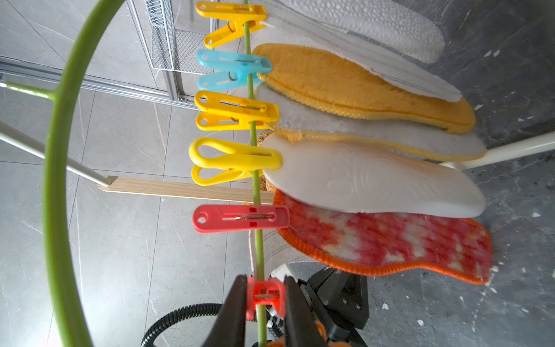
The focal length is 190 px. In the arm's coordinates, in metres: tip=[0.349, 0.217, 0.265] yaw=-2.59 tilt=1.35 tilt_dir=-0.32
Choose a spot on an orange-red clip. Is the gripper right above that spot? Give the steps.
Orange-red clip: pixel (266, 295)
Where the gripper would land: (545, 276)
Error right in the image ≈ -0.005 m
Error up in the image ≈ -0.005 m
Image right, in the arm's axes = (cos(yaw), sin(yaw)) = (cos(-2.59), sin(-2.59)) = (-0.852, -0.524)
Image up, in the arm's axes = (-sin(yaw), cos(yaw)) = (0.524, -0.852)
Move = error right × image right + error up × image up = -0.005 × (-0.852, -0.524) + (-0.005) × (0.524, -0.852) = (0.002, 0.007) m
New position = tip + move = (0.349, 0.217) + (0.002, 0.007) = (0.351, 0.224) m
Length of the move = √(0.002² + 0.007²) = 0.007 m
Lined up (within 0.02 m)? 0.007 < 0.02, so yes
